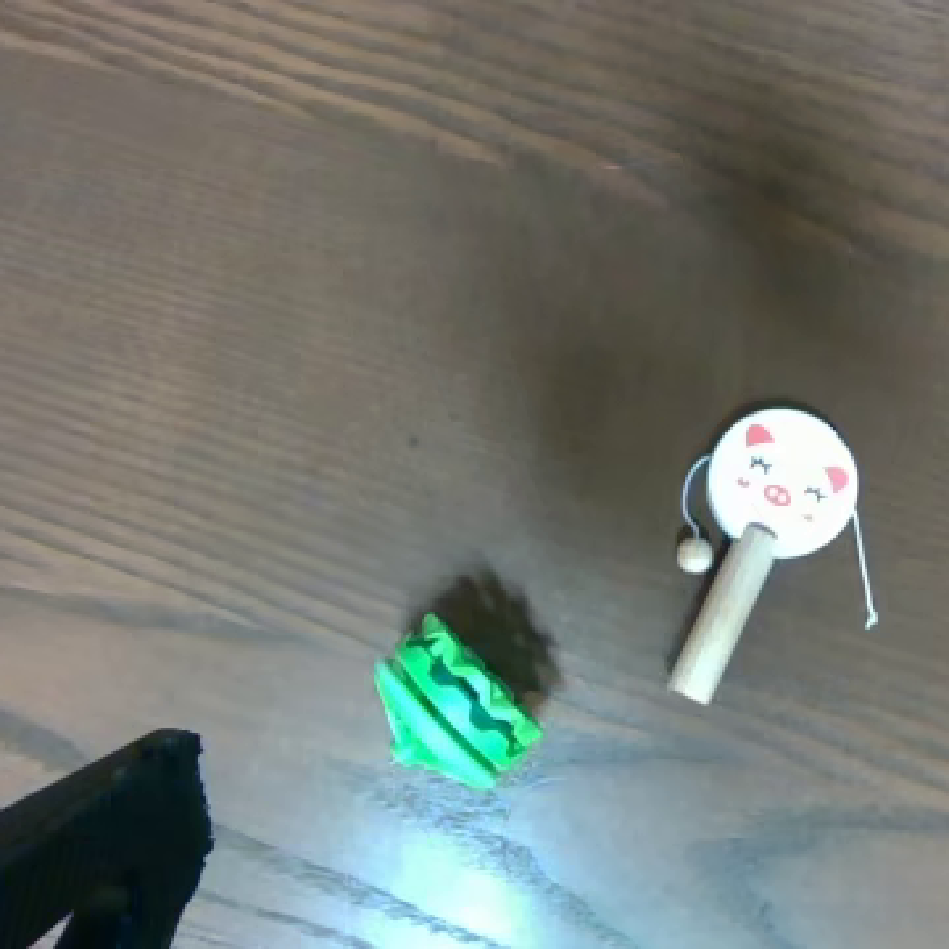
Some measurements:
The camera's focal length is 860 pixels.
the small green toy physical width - 47 millimeters
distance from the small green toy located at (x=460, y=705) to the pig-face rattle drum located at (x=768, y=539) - 112 millimeters
